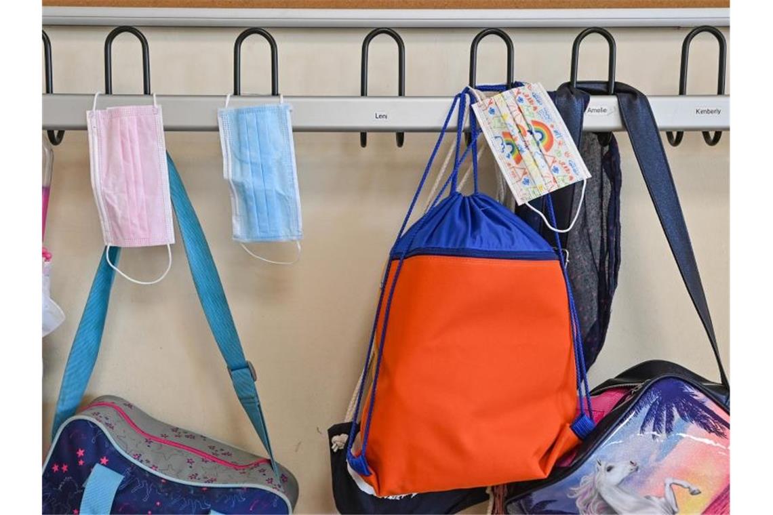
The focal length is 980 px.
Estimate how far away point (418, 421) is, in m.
1.150
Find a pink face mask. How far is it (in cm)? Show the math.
Location: (131, 178)
Edges: (120, 107), (146, 283)
Span in the image = √((146 − 120)² + (283 − 107)²) = 178 px
Actual span ≈ 22.2 cm
Distance from the camera = focal length × actual span / span in the image = 980 × 22.2 / 178 = 122.2 cm
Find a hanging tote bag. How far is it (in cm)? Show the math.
Location: (468, 352)
Edges: (456, 487), (470, 92)
Span in the image = √((470 − 456)² + (487 − 92)²) = 395 px
Actual span ≈ 47.1 cm
Distance from the camera = focal length × actual span / span in the image = 980 × 47.1 / 395 = 116.9 cm
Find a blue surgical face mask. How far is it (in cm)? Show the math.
Location: (260, 173)
Edges: (251, 107), (274, 261)
Span in the image = √((274 − 251)² + (261 − 107)²) = 156 px
Actual span ≈ 19.4 cm
Distance from the camera = focal length × actual span / span in the image = 980 × 19.4 / 156 = 121.9 cm
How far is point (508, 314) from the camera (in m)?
1.170
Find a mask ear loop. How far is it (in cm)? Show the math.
Location: (134, 280)
Edges: (110, 266), (169, 270)
Span in the image = √((169 − 110)² + (270 − 266)²) = 59 px
Actual span ≈ 7.9 cm
Distance from the camera = focal length × actual span / span in the image = 980 × 7.9 / 59 = 131.2 cm
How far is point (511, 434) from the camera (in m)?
1.167
